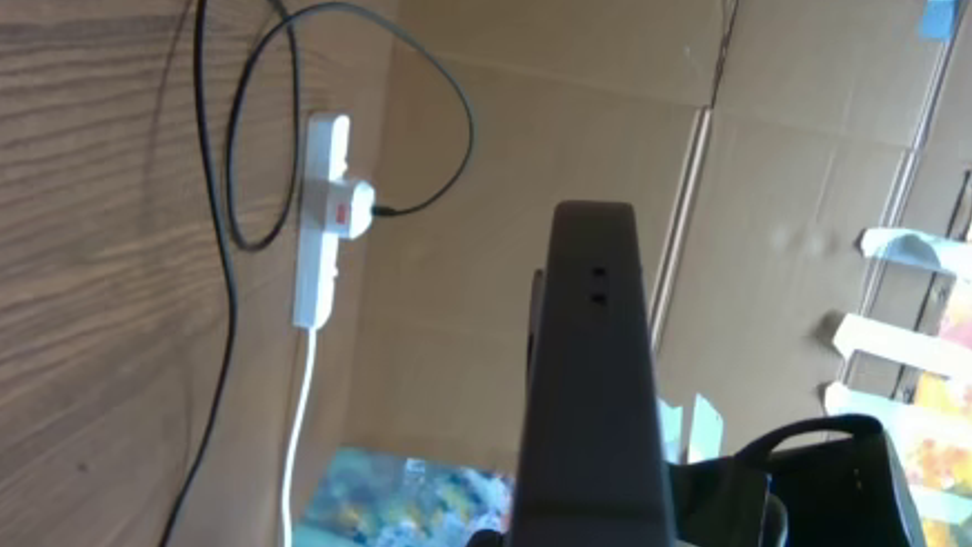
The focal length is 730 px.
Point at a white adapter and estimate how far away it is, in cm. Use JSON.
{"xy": [336, 207], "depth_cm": 65.9}
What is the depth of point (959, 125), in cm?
102.5
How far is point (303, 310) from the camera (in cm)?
70.7
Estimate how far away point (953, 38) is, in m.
1.00
